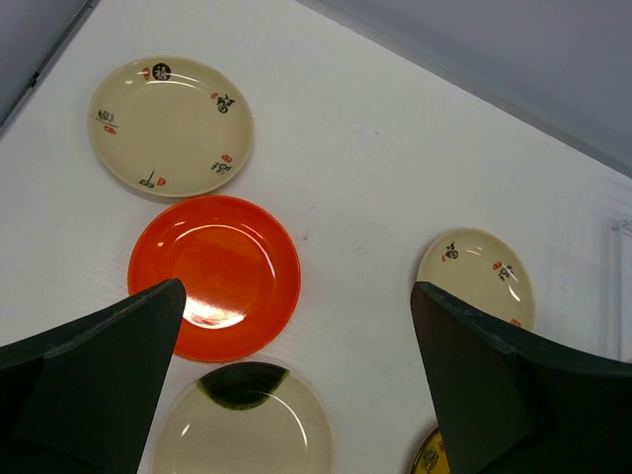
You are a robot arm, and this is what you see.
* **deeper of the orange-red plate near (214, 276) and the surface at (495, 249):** the surface at (495, 249)
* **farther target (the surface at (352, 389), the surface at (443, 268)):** the surface at (443, 268)
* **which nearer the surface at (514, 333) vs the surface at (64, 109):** the surface at (514, 333)
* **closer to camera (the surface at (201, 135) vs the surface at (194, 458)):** the surface at (194, 458)
